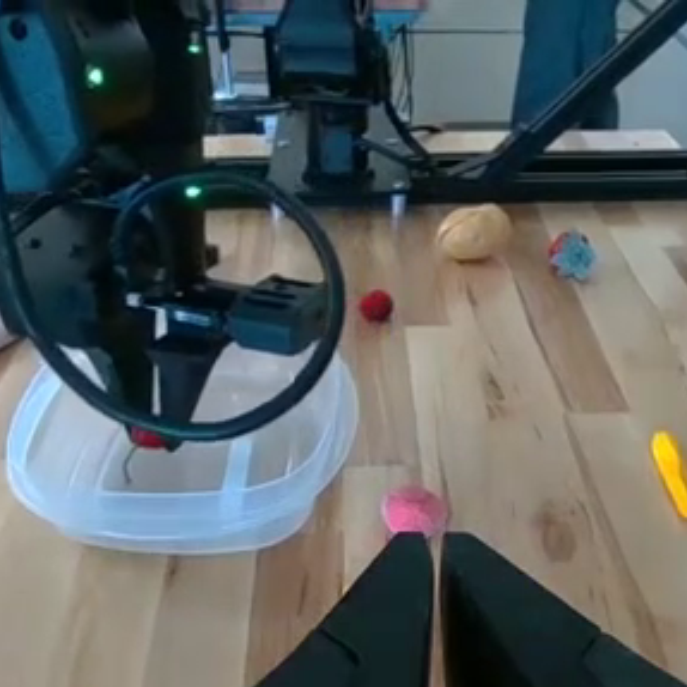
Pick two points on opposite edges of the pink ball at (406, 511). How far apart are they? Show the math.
Actual size ≈ 3.3 cm
Edges: (384, 511), (446, 511)
Size in pixels = 446 − 384 = 62 px
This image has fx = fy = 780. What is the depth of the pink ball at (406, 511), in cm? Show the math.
Depth = focal length × actual size ÷ size in pixels = 780 × 3.3 ÷ 62 = 41.5 cm
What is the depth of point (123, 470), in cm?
43.5
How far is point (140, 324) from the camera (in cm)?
33.0
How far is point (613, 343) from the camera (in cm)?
53.6
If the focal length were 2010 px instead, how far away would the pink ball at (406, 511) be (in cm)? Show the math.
Depth = focal length × actual size ÷ size in pixels = 2010 × 3.3 ÷ 62 = 107.0 cm
